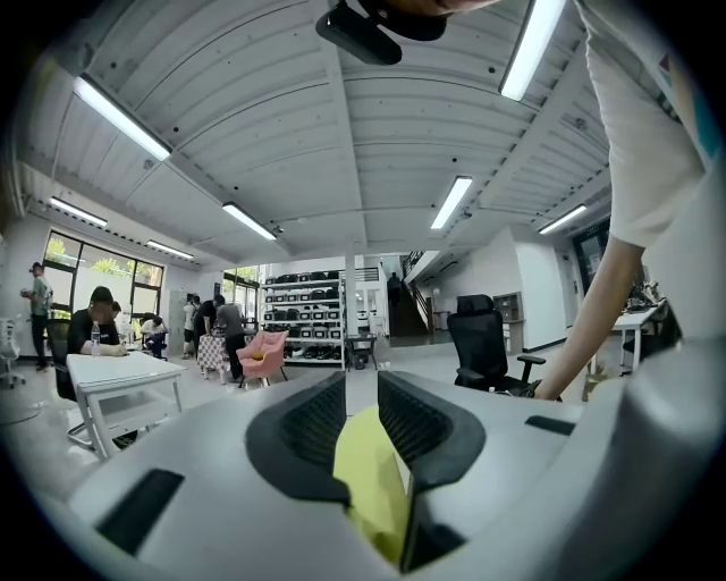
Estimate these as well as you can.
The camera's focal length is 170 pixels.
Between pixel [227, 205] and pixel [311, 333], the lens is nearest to pixel [227, 205].
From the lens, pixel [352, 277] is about 3.9 meters away.
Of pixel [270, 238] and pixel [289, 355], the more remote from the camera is pixel [289, 355].
